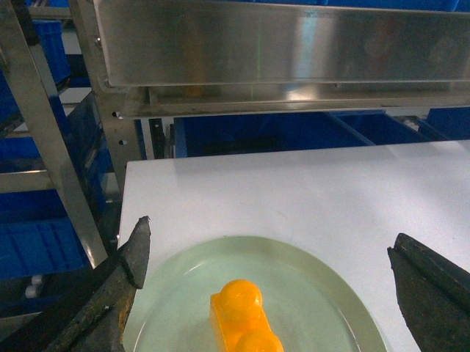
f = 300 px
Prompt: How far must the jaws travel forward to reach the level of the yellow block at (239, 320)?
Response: Still 1.3 inches.

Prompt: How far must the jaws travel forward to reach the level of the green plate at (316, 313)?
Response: Still 2.8 inches.

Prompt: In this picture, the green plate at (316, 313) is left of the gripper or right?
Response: I'd say right.

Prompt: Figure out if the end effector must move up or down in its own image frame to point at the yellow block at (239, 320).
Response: Direction: down.

